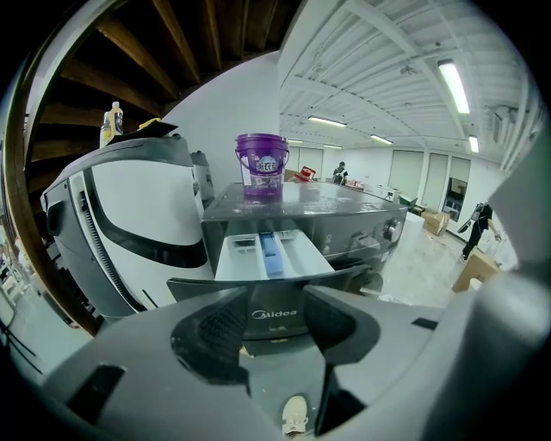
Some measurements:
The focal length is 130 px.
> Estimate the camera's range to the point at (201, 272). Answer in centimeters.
That's 46.2 cm.
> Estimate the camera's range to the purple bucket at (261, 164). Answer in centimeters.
That's 35.8 cm.
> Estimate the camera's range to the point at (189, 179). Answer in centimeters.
That's 46.8 cm.
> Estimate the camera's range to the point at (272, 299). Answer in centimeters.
That's 10.9 cm.
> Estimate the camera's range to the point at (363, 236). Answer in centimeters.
That's 28.5 cm.
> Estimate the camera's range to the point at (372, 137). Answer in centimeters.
That's 381.4 cm.
